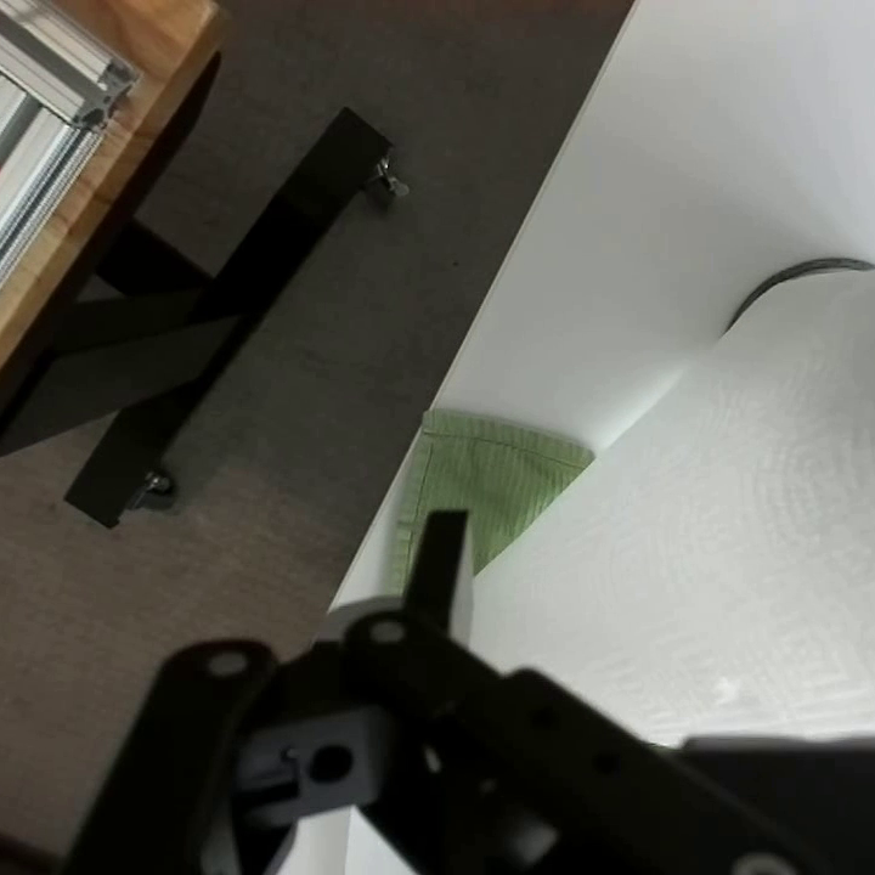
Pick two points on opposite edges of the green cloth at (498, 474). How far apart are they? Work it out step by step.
True size ≈ 8.9 cm
Endpoints: (478, 570), (509, 423)
Size in the image = sqrt((509 - 478)^2 + (570 - 423)^2) = 150 px
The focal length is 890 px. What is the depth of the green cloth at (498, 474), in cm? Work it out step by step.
Depth = focal length * true size / size in the image = 890 * 8.9 / 150 = 52.8 cm
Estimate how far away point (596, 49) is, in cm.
124.0
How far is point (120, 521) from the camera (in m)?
1.35
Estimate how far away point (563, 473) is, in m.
0.52
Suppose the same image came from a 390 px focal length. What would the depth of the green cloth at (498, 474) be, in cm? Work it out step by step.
Depth = focal length * true size / size in the image = 390 * 8.9 / 150 = 23.1 cm
